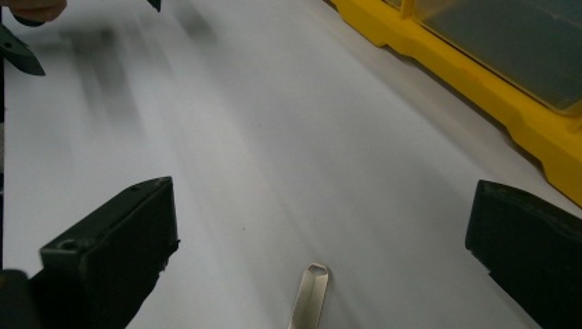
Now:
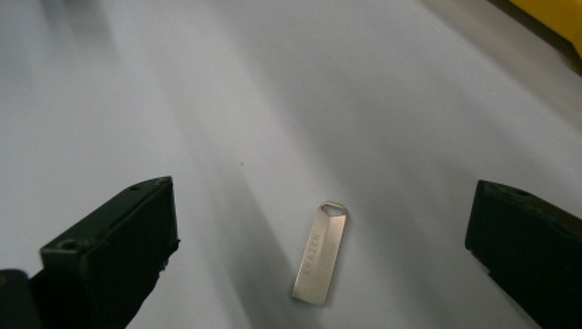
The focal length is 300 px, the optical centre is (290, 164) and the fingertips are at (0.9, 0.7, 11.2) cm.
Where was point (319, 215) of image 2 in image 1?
[306, 275]
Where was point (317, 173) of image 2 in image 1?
[305, 237]
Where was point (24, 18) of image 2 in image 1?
[67, 101]
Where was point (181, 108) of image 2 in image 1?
[194, 179]
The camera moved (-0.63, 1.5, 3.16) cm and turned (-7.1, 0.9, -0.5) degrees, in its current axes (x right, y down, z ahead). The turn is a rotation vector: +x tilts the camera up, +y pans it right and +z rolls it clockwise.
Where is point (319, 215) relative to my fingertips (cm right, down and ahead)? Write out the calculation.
In image 1: (306, 275)
Lens distortion: small
Without the rotation = (306, 275) rotated by (7.1, -0.9, 0.5) degrees = (300, 234)
Shift in x = 300 - 319 = -19 px
Pixels from centre = 300 - 290 = 10 px
Depth = (focal length * move right - pixels from centre * move ahead) / shift = (300 * (-0.63) - 10 * 3.16) / (-19) = (-189 - 31.6) / (-19) = -220.6 / (-19) = 11.6 cm
Right of the camera = (x - centre x) * depth / focal length = (319 - 290) * 11.6 / 300 = 1.1 cm
Down from the camera = (y - centre y) * depth / focal length = (215 - 164) * 11.6 / 300 = 2.0 cm
From the fingertips = (right, down, depth) - fingertips = (1.1, 2.0, 11.6) - (0.9, 0.7, 11.2) = (0.2, 1.3, 0.4) cm
Between the fingers? maybe
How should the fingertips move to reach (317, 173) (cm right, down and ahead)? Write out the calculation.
In image 1: (305, 237)
Lens distortion: small
Without the rotation = (305, 237) rotated by (7.1, -0.9, 0.5) degrees = (300, 199)
Shift in y = 199 - 173 = 26 px
Pixels from centre = 199 - 164 = 35 px
Depth = (focal length * move down - pixels from centre * move ahead) / shift = (300 * 1.5 - 35 * 3.16) / 26 = (450 - 110.6) / 26 = 339.4 / 26 = 13.1 cm
Right of the camera = (x - centre x) * depth / focal length = (317 - 290) * 13.1 / 300 = 1.2 cm
Down from the camera = (y - centre y) * depth / focal length = (173 - 164) * 13.1 / 300 = 0.4 cm
From the fingertips = (right, down, depth) - fingertips = (1.2, 0.4, 13.1) - (0.9, 0.7, 11.2) = (0.3, -0.3, 1.9) cm
Between the fingers? no
